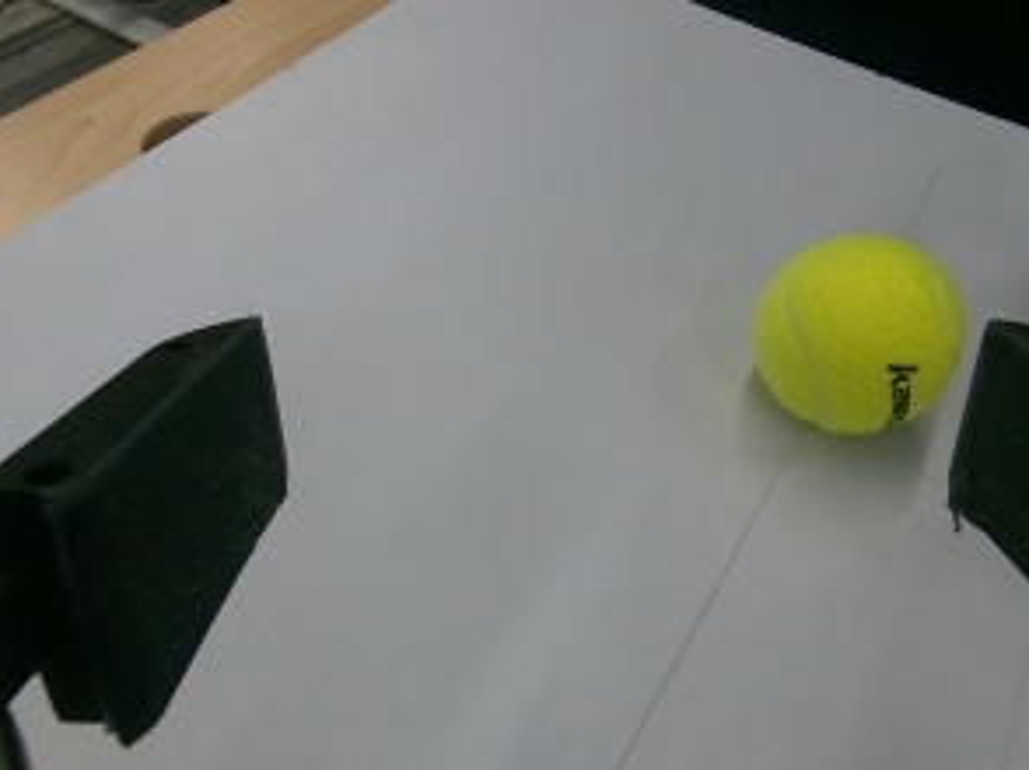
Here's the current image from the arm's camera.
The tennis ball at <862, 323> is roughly 2.5 in across.
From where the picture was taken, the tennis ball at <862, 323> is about 9.0 in away.
